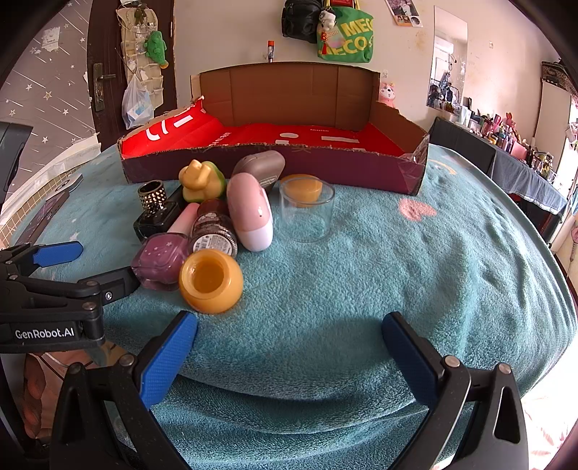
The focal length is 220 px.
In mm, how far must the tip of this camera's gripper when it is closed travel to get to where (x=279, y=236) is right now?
56

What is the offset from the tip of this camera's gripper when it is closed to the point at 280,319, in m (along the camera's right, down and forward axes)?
(-0.006, -0.001, -0.019)

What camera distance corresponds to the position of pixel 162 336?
0.08 metres

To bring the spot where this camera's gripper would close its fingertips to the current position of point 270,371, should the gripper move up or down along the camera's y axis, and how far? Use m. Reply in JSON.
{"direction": "down", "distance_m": 0.019}

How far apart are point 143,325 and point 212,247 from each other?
0.208 feet

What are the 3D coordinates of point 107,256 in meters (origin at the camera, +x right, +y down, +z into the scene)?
(-0.153, 0.005, 0.139)

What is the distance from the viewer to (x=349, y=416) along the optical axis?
8.0 cm

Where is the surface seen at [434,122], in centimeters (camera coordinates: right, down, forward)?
(102.3, -90.8, 112.2)

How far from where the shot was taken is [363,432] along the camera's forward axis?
0.283 ft

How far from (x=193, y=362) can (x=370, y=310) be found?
0.320ft

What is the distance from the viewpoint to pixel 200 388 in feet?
0.30

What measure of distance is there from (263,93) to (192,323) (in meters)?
0.43

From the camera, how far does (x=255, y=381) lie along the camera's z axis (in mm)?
90

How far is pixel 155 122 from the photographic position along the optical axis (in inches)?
9.93

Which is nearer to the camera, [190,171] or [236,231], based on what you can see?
[236,231]

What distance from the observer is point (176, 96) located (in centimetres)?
115.2

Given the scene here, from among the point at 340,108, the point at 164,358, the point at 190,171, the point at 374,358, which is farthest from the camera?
the point at 340,108

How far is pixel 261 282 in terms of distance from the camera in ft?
0.42

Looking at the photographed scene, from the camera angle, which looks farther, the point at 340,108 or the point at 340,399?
the point at 340,108

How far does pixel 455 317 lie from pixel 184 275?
0.519 ft

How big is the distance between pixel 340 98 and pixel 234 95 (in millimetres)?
213

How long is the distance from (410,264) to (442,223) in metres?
0.08

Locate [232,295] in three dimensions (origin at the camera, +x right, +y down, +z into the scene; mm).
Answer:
(-29, 23, 109)

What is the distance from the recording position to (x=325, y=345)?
10.0 cm

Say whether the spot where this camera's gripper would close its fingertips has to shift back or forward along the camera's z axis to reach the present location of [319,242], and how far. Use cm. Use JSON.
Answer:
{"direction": "forward", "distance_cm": 2.5}

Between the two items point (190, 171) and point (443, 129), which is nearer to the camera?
point (190, 171)

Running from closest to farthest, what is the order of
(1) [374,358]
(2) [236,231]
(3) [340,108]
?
(1) [374,358] < (2) [236,231] < (3) [340,108]
